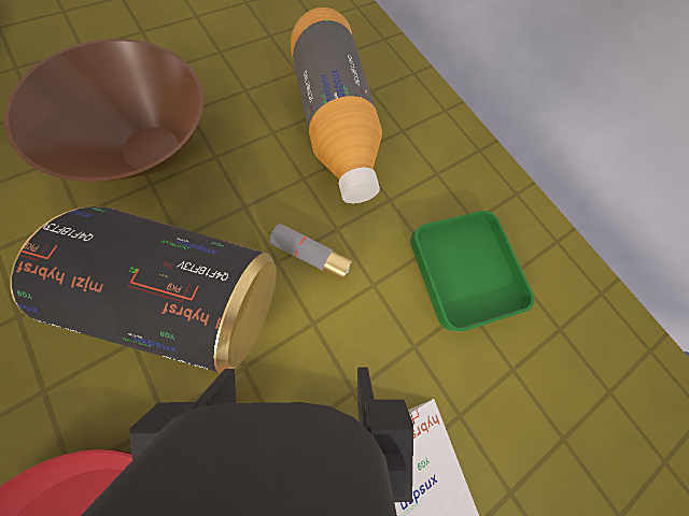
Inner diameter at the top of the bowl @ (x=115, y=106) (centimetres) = 12
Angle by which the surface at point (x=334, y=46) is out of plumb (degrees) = 88
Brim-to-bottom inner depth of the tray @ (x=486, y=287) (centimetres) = 1
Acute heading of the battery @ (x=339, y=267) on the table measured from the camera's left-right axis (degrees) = 27
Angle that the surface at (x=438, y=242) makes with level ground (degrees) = 0
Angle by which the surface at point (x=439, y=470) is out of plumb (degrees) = 73
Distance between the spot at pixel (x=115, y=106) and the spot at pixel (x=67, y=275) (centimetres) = 17
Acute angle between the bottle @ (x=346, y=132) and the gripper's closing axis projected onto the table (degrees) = 78
